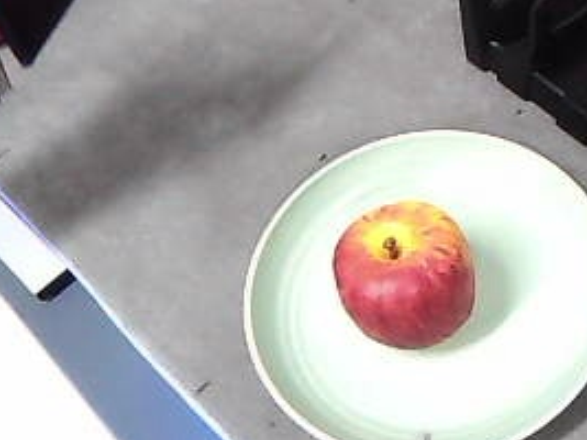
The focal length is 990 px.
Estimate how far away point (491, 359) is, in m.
0.522
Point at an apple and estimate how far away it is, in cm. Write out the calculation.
Pixel: (403, 273)
Edges: (390, 206), (421, 347)
Apparent span = sqrt((421 - 390)^2 + (347 - 206)^2) = 144 px
Actual span: about 7.3 cm
Depth = focal length * actual span / apparent span = 990 * 7.3 / 144 = 50.2 cm
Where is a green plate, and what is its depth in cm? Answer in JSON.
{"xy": [541, 322], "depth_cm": 52.7}
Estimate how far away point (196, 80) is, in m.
0.637
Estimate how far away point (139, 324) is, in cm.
56.1
